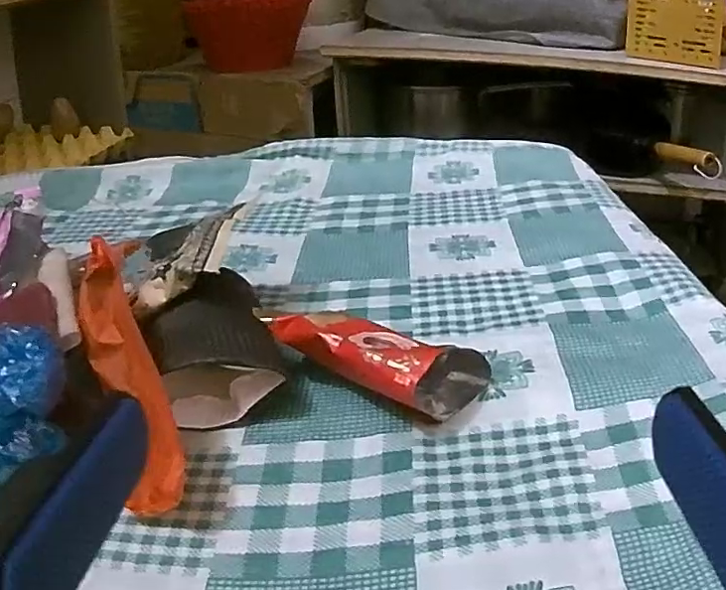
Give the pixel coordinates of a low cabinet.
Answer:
(555, 78)

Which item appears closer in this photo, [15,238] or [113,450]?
[113,450]

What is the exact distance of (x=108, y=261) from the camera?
0.940 ft

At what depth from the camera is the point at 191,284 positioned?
0.978 ft

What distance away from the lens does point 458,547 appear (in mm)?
223

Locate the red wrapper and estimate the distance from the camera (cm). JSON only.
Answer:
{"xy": [386, 362], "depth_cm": 26.5}

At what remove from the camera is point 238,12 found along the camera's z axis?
0.888 m

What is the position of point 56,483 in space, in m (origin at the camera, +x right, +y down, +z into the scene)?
(-0.047, 0.030, 0.082)

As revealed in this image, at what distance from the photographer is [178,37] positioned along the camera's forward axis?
3.575 feet

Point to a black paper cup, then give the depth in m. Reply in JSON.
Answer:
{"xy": [217, 347], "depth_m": 0.283}

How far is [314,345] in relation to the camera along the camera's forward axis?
29.4cm

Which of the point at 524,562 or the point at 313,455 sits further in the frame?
the point at 313,455

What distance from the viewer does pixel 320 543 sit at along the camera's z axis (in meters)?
0.232

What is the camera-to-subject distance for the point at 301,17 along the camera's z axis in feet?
3.088

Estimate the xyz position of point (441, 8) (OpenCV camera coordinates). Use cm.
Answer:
(13.8, -51.0, 100.3)

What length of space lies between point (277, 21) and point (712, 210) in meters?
0.881

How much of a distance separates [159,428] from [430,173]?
41.1 cm

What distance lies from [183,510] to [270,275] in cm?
20.7

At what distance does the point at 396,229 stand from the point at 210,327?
0.223 metres

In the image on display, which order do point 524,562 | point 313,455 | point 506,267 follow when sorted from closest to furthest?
point 524,562, point 313,455, point 506,267
